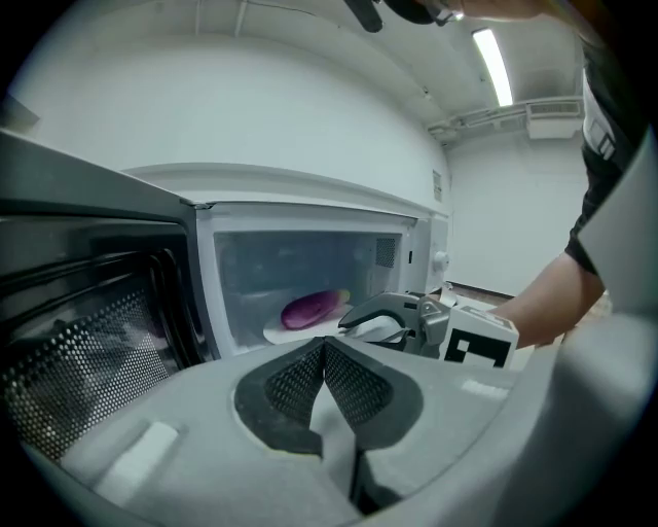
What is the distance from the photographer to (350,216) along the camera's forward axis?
205mm

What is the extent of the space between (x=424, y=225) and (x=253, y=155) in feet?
3.902

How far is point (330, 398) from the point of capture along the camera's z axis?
17.9cm

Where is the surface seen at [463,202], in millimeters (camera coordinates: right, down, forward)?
(2791, -1183, 2432)

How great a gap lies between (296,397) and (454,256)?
3.820 meters

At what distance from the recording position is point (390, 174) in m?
1.608

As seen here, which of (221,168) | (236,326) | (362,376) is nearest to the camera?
(362,376)

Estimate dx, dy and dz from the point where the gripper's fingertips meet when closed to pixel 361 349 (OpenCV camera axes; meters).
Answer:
(0.013, -0.002, -0.028)

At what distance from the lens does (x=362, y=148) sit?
4.502ft

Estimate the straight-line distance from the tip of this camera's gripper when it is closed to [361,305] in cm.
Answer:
9.6

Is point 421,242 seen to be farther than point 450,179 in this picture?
No

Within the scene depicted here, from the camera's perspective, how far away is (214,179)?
93.2cm

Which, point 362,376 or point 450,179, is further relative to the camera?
point 450,179

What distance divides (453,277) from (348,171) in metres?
3.162

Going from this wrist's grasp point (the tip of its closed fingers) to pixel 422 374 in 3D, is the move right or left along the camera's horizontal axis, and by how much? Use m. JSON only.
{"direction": "right", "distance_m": 0.033}

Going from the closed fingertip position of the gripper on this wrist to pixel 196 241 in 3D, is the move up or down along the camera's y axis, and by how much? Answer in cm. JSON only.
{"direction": "up", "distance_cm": 7.1}

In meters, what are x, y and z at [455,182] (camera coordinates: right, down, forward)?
(2.715, -1.621, 2.471)

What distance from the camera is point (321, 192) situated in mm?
1373

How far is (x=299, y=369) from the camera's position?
7.4 cm

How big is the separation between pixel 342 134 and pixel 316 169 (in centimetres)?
51.6

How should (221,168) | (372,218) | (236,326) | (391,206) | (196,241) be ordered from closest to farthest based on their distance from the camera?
1. (196,241)
2. (372,218)
3. (236,326)
4. (221,168)
5. (391,206)

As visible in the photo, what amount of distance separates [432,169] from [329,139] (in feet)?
6.877

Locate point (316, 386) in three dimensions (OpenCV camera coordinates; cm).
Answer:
(-0.6, 8.2, 8.5)

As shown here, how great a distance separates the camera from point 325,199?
1.406 m

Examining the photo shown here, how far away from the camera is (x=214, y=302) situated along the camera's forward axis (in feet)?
0.485

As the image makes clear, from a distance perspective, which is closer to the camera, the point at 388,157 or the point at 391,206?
the point at 388,157

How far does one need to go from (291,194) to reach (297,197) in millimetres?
60
